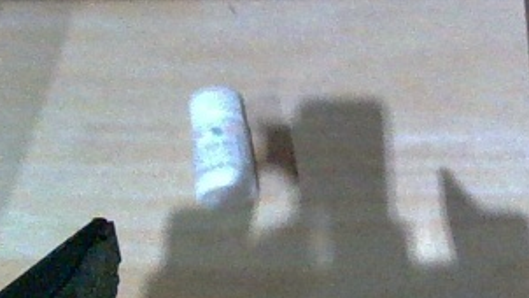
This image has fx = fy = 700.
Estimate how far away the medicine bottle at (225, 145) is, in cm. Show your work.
Real span ~ 2.7 cm
Edges: (193, 149), (251, 143)
Span in pixels = sqrt((251 - 193)**2 + (149 - 143)**2) = 58 px
Depth = focal length * real span / span in pixels = 700 * 2.7 / 58 = 32.6 cm
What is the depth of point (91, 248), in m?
0.093
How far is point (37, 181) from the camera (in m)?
0.366
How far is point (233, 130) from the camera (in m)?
0.328
